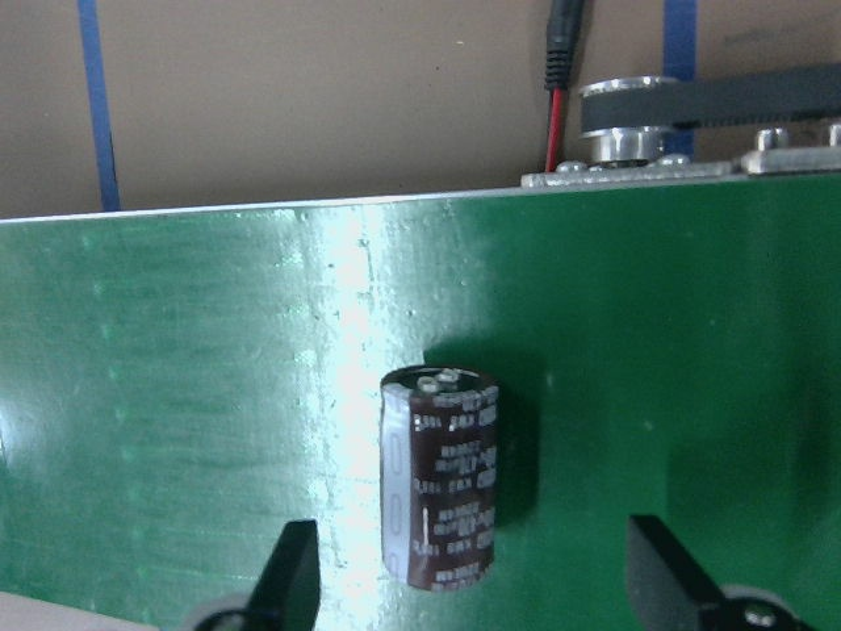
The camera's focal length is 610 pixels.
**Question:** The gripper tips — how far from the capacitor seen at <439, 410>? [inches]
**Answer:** 1.6 inches

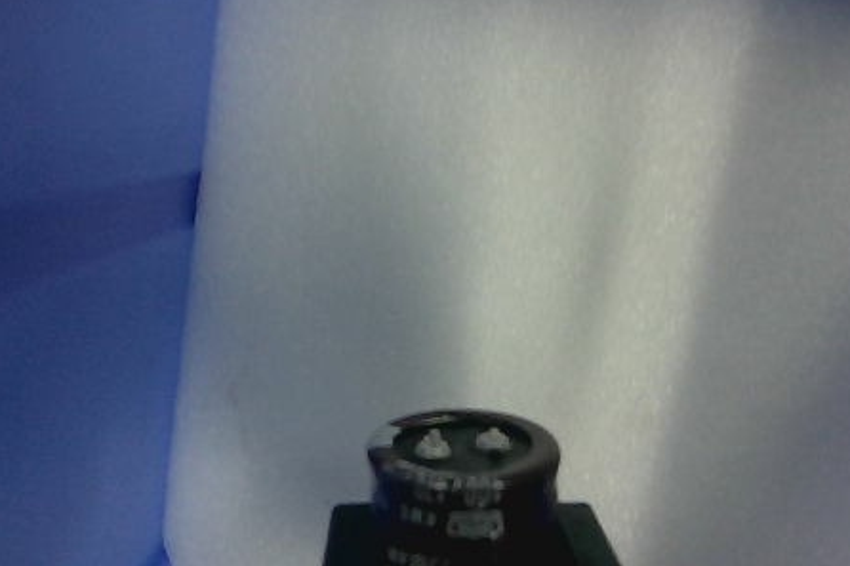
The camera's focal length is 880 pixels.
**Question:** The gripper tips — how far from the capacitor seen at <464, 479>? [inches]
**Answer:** 1.0 inches

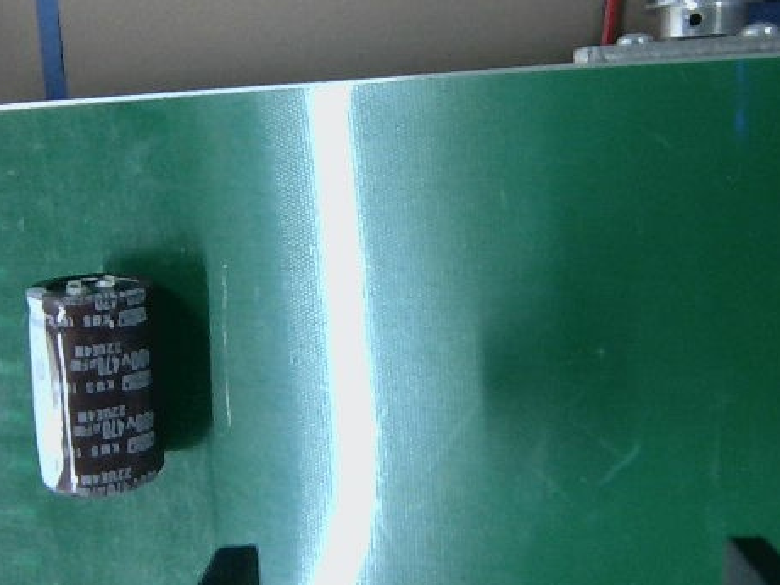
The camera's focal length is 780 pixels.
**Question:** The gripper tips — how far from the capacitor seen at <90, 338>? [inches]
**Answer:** 4.3 inches

